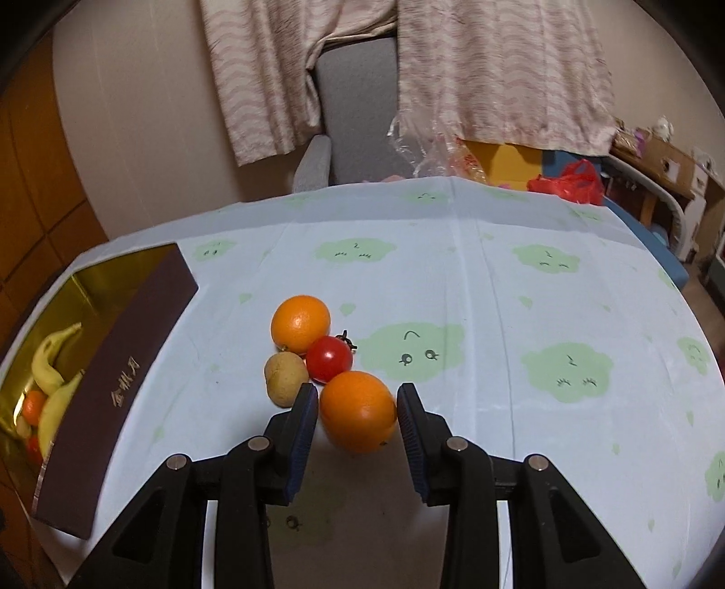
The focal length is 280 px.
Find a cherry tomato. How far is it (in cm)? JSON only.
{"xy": [328, 359], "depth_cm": 14.6}
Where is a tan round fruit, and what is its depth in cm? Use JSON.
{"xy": [282, 378], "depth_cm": 13.9}
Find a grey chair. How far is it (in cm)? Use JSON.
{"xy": [353, 104], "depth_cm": 68.2}
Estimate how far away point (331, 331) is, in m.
0.18
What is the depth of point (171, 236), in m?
0.37
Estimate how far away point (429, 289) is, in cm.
20.0
